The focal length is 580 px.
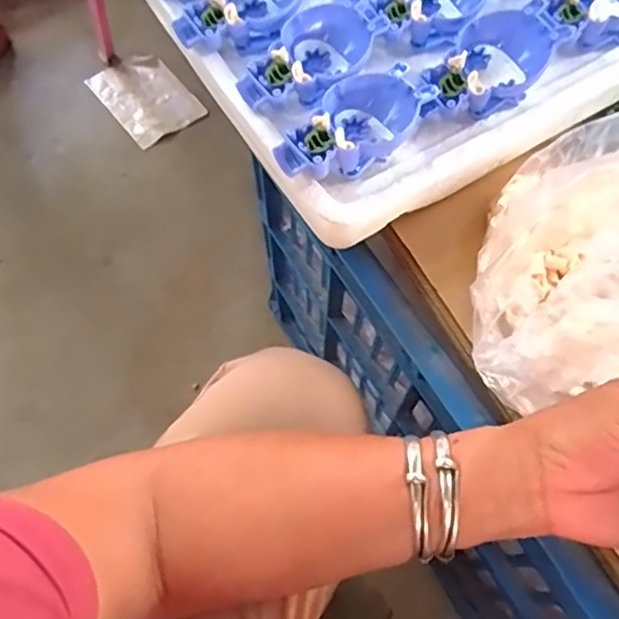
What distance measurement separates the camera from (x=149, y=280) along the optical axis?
2.851ft

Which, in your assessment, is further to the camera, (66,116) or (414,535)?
(66,116)

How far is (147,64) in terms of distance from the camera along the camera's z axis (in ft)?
3.46

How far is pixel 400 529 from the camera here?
283 millimetres

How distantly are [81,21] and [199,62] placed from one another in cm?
87.8

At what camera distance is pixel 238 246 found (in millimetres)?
865

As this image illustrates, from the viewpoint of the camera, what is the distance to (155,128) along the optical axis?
100.4cm

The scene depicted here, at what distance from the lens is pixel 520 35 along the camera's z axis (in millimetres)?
375

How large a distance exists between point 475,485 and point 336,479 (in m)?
0.07

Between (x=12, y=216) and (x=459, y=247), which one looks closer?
(x=459, y=247)

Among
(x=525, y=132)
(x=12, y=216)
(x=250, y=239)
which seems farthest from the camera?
(x=12, y=216)

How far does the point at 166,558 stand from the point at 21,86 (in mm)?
1033

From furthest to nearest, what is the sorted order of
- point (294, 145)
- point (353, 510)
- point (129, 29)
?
1. point (129, 29)
2. point (294, 145)
3. point (353, 510)

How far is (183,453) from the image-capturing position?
30.4cm

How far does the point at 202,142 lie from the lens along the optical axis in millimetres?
972

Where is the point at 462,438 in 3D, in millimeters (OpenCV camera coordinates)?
(77, 65, 292)

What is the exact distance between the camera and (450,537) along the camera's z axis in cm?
28.2

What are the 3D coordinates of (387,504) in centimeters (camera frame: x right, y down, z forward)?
(3.7, 9.3, 27.8)

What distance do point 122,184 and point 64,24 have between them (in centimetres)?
40.9

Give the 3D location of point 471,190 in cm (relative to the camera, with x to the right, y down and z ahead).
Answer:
(11.2, -8.2, 40.1)

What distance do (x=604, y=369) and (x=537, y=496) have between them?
0.234ft

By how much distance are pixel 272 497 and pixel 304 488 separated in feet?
0.05

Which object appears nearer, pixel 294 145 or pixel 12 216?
pixel 294 145
